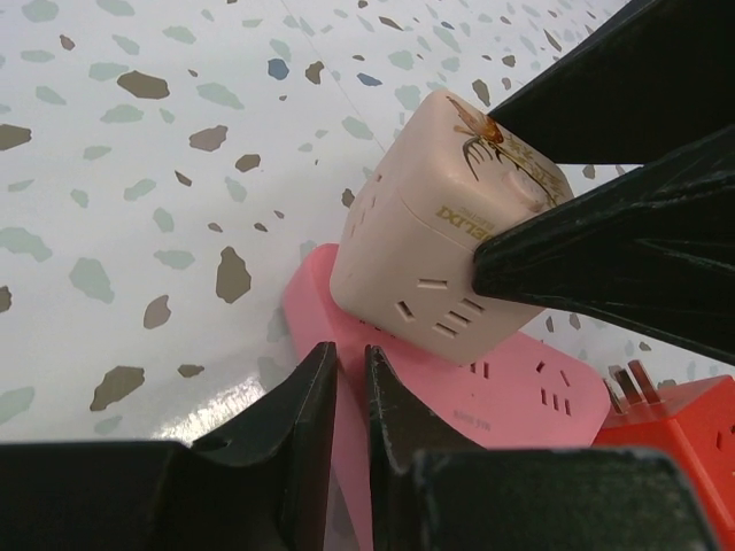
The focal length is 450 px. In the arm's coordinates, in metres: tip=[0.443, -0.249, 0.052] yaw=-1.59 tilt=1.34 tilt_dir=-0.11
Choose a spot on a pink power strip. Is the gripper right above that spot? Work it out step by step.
Pink power strip: pixel (526, 396)
Going straight down, the gripper lands at: (350, 353)
Gap right in the image ~ 0.077 m
Gap up in the image ~ -0.007 m
Image right, in the arm's axes = (cos(yaw), sin(yaw)) = (cos(-1.59), sin(-1.59)) = (-0.019, -1.000)
Image up, in the arm's axes = (-sin(yaw), cos(yaw)) = (1.000, -0.019)
Move = gap right * image right + gap up * image up = 0.077 * (-0.019, -1.000) + (-0.007) * (1.000, -0.019) = (-0.008, -0.077) m
Goal = tip + move = (0.443, -0.249) + (-0.008, -0.077) = (0.435, -0.326) m
Length of the move = sqrt((-0.008)**2 + (-0.077)**2) = 0.077 m
Lined up (within 0.02 m)? 0.077 >= 0.02, so no
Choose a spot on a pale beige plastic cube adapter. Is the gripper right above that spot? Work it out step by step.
Pale beige plastic cube adapter: pixel (457, 180)
Going straight down, the gripper lands at: (350, 353)
Gap right in the image ~ 0.002 m
Gap up in the image ~ 0.021 m
Image right, in the arm's axes = (cos(yaw), sin(yaw)) = (cos(-1.59), sin(-1.59)) = (-0.019, -1.000)
Image up, in the arm's axes = (-sin(yaw), cos(yaw)) = (1.000, -0.019)
Move = gap right * image right + gap up * image up = 0.002 * (-0.019, -1.000) + 0.021 * (1.000, -0.019) = (0.021, -0.002) m
Goal = tip + move = (0.443, -0.249) + (0.021, -0.002) = (0.464, -0.251) m
Length of the move = sqrt(0.021**2 + (-0.002)**2) = 0.021 m
Lined up (within 0.02 m)? 0.021 >= 0.02, so no
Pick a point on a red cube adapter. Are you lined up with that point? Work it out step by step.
Red cube adapter: pixel (685, 419)
Going straight down, the gripper lands at: (350, 353)
Gap right in the image ~ 0.137 m
Gap up in the image ~ -0.015 m
Image right, in the arm's axes = (cos(yaw), sin(yaw)) = (cos(-1.59), sin(-1.59)) = (-0.019, -1.000)
Image up, in the arm's axes = (-sin(yaw), cos(yaw)) = (1.000, -0.019)
Move = gap right * image right + gap up * image up = 0.137 * (-0.019, -1.000) + (-0.015) * (1.000, -0.019) = (-0.018, -0.137) m
Goal = tip + move = (0.443, -0.249) + (-0.018, -0.137) = (0.425, -0.386) m
Length of the move = sqrt((-0.018)**2 + (-0.137)**2) = 0.138 m
Lined up (within 0.02 m)? 0.138 >= 0.02, so no
